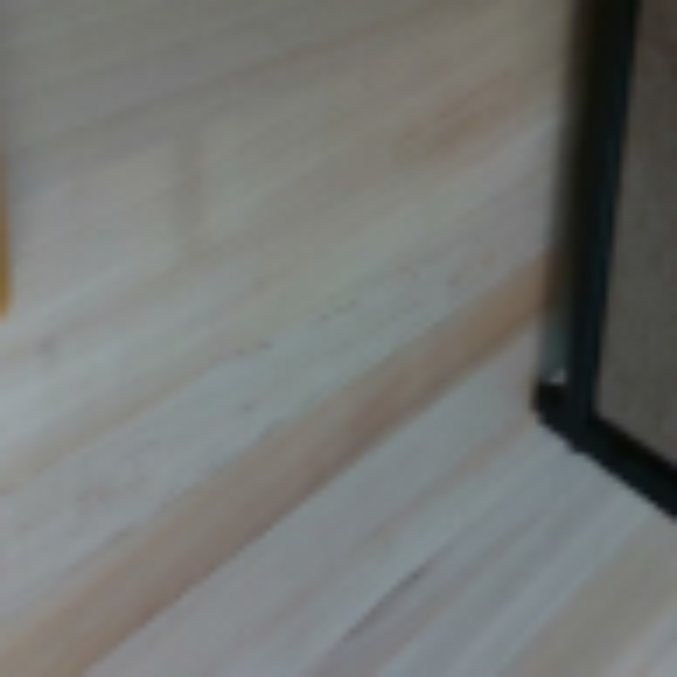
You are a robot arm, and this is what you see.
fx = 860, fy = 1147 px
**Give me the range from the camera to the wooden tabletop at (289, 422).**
37.5 cm

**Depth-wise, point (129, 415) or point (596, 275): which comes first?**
Point (129, 415)

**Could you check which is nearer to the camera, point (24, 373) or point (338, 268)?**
Point (24, 373)

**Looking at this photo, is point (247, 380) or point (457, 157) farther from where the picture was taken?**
Point (457, 157)

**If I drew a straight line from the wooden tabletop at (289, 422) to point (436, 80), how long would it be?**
13.0 cm

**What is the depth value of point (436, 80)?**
38.3 cm

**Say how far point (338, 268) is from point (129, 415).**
10.4 cm

